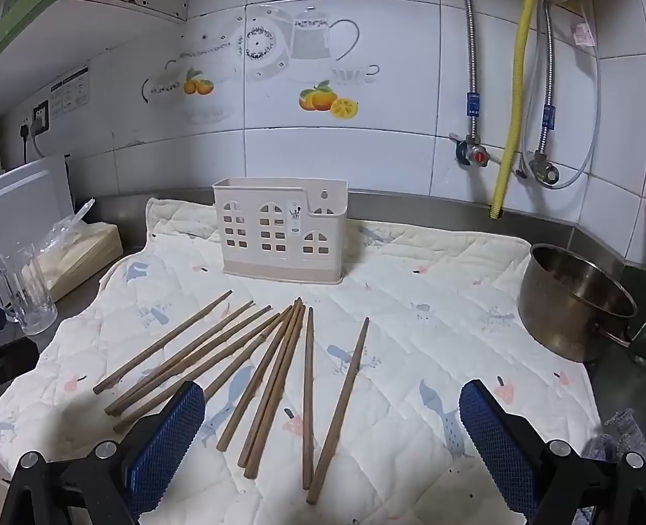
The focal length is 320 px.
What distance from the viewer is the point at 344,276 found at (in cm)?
48.7

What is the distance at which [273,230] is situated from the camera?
0.438 meters

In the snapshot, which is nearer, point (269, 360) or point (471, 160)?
point (269, 360)

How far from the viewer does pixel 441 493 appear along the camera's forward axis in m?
0.178

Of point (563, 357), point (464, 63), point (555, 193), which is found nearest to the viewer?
point (563, 357)

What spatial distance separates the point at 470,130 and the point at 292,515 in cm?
53.5

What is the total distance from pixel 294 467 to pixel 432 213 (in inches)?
17.43

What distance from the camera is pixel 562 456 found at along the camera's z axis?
0.051 m

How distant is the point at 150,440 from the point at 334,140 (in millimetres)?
515

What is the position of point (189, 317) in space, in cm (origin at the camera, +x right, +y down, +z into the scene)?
(-17.5, 6.9, 38.4)

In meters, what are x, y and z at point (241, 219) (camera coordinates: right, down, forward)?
(-0.117, -0.063, 0.444)

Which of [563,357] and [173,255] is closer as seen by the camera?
[563,357]

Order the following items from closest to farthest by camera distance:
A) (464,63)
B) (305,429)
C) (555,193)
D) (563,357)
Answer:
(305,429)
(563,357)
(464,63)
(555,193)

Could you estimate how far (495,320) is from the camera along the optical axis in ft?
1.240

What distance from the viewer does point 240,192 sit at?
1.390 feet

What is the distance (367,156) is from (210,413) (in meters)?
0.447

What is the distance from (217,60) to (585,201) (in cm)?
73.4

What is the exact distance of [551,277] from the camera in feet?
0.986

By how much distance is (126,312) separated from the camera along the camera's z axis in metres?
0.385

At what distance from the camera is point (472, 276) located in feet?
1.600

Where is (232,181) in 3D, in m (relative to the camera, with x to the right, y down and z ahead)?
(-0.144, -0.132, 0.479)

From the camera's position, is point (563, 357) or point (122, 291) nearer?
point (563, 357)

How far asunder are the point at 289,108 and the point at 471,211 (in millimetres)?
354
